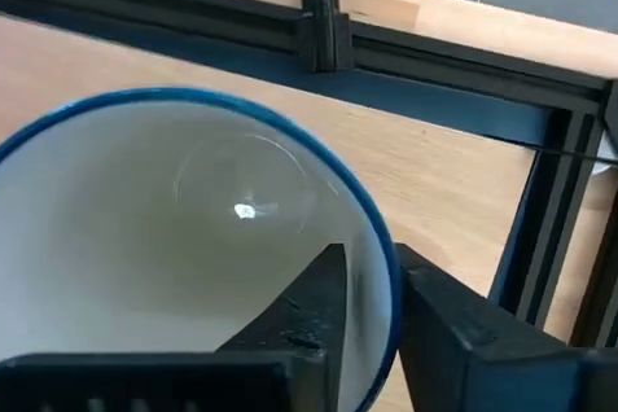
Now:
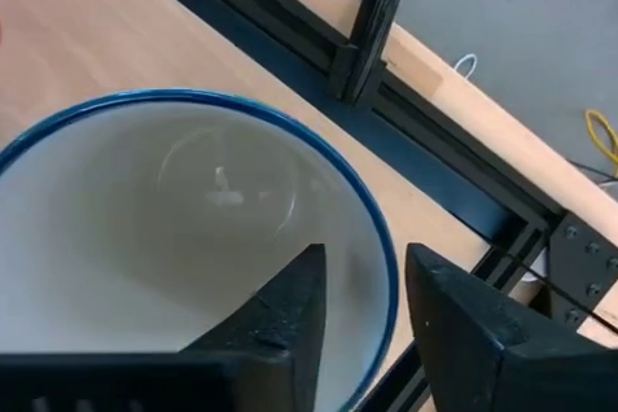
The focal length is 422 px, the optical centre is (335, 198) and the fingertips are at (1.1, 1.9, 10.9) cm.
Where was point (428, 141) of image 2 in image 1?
[428, 74]
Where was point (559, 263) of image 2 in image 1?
out of view
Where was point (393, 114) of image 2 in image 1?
[379, 62]
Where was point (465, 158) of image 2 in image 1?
[478, 74]
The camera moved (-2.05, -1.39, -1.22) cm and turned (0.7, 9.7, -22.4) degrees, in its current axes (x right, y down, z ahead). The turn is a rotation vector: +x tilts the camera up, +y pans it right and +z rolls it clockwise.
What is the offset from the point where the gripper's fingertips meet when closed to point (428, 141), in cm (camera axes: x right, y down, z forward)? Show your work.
Same point in image 1: (428, 74)
Lens distortion: small
Without the rotation = (428, 74) rotated by (-0.7, -9.7, 22.4) degrees = (394, 113)
Parallax in x = 394 - 428 = -34 px
Pixels from centre = 394 - 335 = 59 px
Depth = (focal length * move right - pixels from centre * move ahead) / parallax = (422 * (-2.05) - 59 * (-1.22)) / (-34) = (-865.1 - (-71.98)) / (-34) = -793.12 / (-34) = 23.3 cm
Right of the camera = (x - centre x) * depth / focal length = (428 - 335) * 23.3 / 422 = 5.1 cm
Down from the camera = (y - centre y) * depth / focal length = (141 - 198) * 23.3 / 422 = -3.1 cm
From the fingertips = (right, down, depth) - fingertips = (5.1, -3.1, 23.3) - (1.1, 1.9, 10.9) = (4.0, -5.0, 12.4) cm
Between the fingers? no
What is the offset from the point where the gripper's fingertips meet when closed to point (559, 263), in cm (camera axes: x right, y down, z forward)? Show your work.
Same point in image 1: out of view, so can't triangulate
Depth by eye ~ 25.3 cm
Right of the camera = (x - centre x) * depth / focal length = (559 - 335) * 25.3 / 422 = 13.4 cm
Down from the camera = (y - centre y) * depth / focal length = (263 - 198) * 25.3 / 422 = 3.9 cm
From the fingertips = (right, down, depth) - fingertips = (13.4, 3.9, 25.3) - (1.1, 1.9, 10.9) = (12.3, 2.0, 14.4) cm
Between the fingers? no
